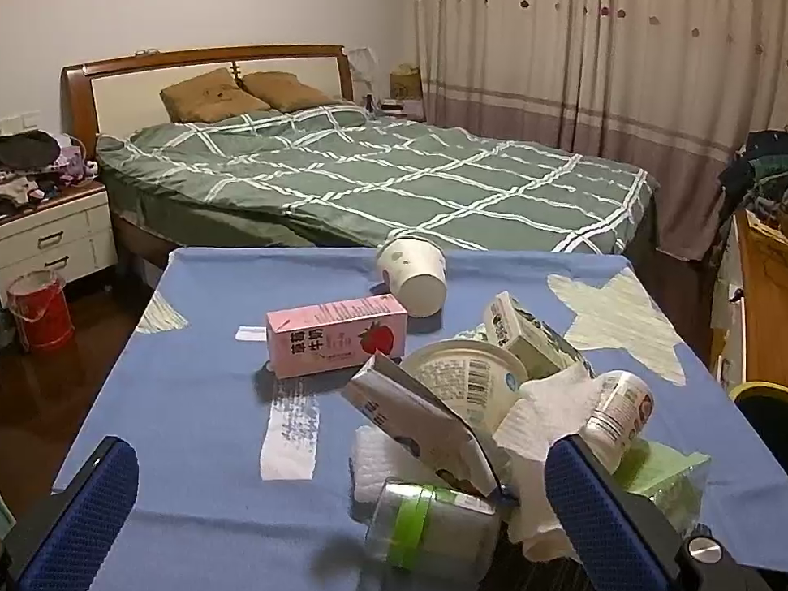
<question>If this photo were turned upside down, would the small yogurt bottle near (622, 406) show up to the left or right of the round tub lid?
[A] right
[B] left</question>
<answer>B</answer>
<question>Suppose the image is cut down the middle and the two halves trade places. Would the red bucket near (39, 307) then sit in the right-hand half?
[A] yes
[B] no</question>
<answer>A</answer>
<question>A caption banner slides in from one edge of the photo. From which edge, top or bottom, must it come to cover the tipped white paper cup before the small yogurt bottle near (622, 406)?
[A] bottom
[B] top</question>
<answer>B</answer>
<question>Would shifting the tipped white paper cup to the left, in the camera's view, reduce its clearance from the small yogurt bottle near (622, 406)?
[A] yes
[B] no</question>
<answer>B</answer>
